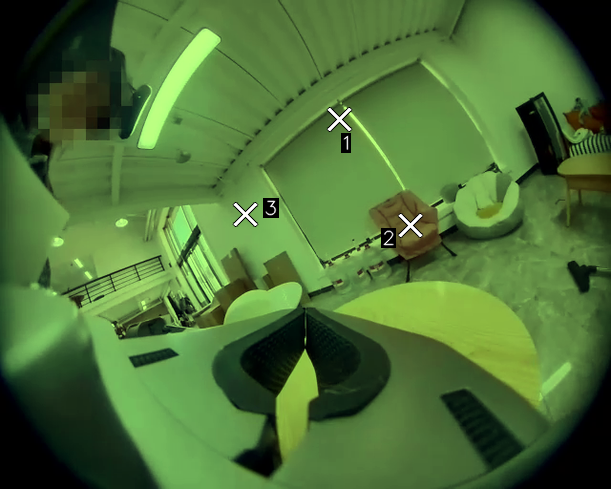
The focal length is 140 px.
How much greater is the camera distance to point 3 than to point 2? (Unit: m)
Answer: 1.10
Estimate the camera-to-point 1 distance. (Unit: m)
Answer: 1.77
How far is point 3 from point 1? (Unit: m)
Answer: 2.25
